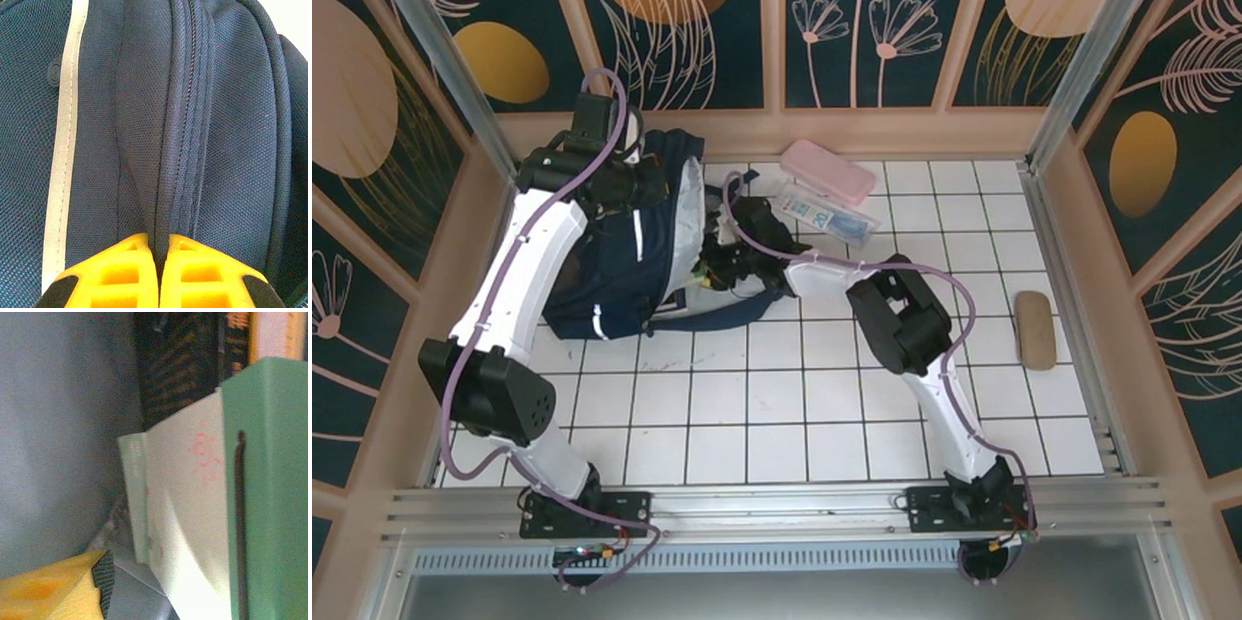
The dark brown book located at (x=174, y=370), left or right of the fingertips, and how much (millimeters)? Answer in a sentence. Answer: With respect to the gripper tips, the lateral displacement of the dark brown book located at (x=174, y=370) is 9 mm to the left.
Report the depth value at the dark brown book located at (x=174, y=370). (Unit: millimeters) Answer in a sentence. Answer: The z-distance from the camera to the dark brown book located at (x=174, y=370) is 144 mm.
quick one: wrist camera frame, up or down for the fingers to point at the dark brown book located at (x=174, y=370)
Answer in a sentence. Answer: The gripper, to aim squarely at the dark brown book located at (x=174, y=370), must move in the image up.
